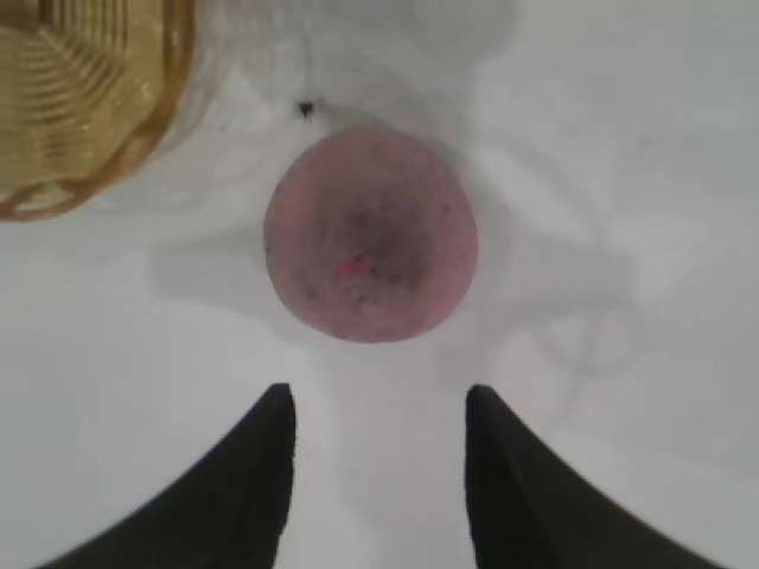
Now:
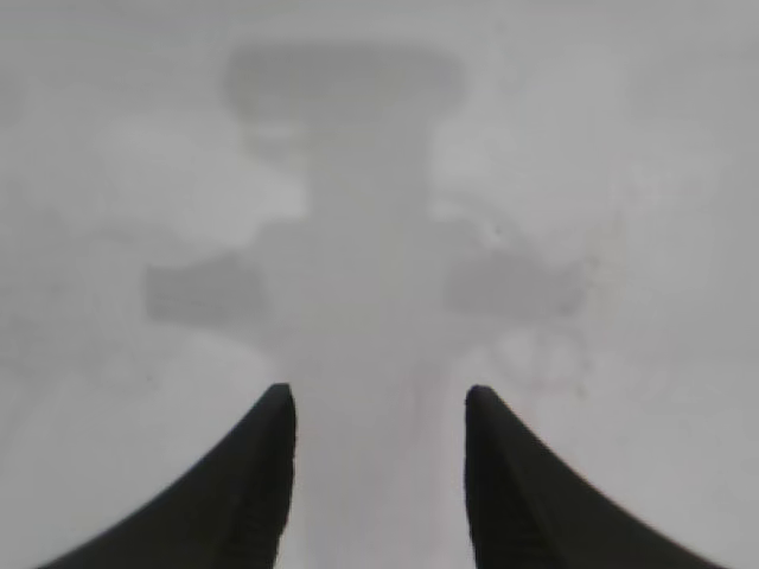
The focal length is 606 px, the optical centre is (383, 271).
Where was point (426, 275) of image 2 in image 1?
out of view
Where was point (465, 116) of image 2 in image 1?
out of view
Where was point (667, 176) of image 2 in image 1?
out of view
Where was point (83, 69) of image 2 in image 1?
out of view
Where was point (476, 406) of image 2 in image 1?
on the gripper
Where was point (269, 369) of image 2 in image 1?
out of view
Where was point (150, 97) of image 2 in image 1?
out of view
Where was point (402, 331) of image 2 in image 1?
out of view
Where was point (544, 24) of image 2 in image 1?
out of view
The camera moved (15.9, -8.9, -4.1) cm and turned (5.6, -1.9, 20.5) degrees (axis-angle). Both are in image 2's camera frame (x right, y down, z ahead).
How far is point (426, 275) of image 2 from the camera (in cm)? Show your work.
Match in image 1: out of view, so can't triangulate
Depth: about 23.0 cm
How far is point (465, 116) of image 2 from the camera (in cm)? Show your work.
Match in image 1: out of view, so can't triangulate
Depth: about 22.0 cm
